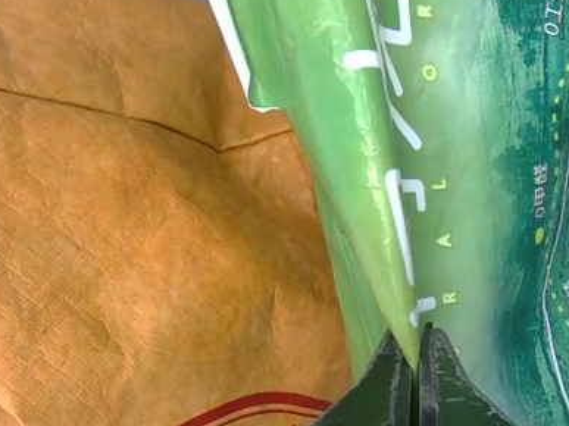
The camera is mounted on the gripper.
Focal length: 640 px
Input: What's the distance to the spot at pixel (155, 345) from the camera position? (Unit: cm)
Output: 22.0
Input: Is the spot at pixel (321, 407) or is the spot at pixel (349, 122) the farther one from the camera?
Output: spot at pixel (321, 407)
Input: What's the z-distance of the spot at pixel (288, 318) from the camera? (Unit: cm)
Output: 24.8
Input: How far does the camera sit from the spot at pixel (450, 256)? (Unit: cm)
Output: 15.2
Input: From where this photo was taken, how far away is the spot at pixel (550, 169)? (Unit: cm)
Output: 16.8
Input: What distance separates the spot at pixel (507, 102) from the camera? (Unit: cm)
Output: 15.8
